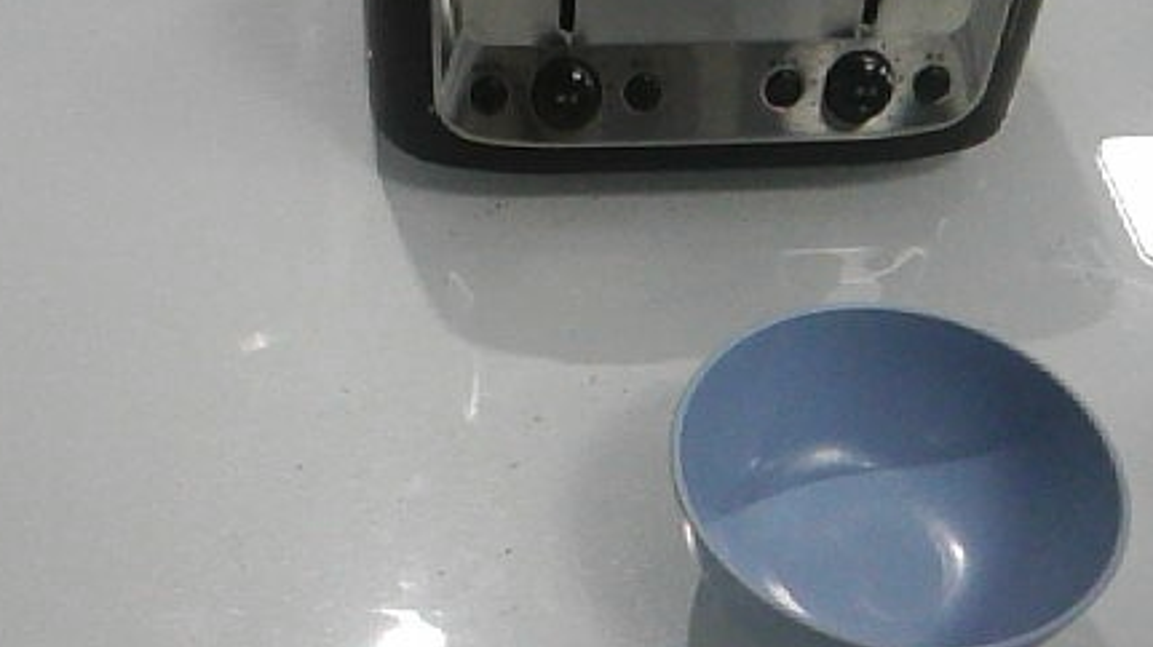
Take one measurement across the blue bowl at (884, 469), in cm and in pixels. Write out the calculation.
Actual size ≈ 13.4 cm
Opposite edges: (694, 380), (1103, 585)
Size in the image = √((1103 - 694)² + (585 - 380)²) = 457 px
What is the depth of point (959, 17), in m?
0.505
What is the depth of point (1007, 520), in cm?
42.9
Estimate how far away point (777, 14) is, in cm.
49.9
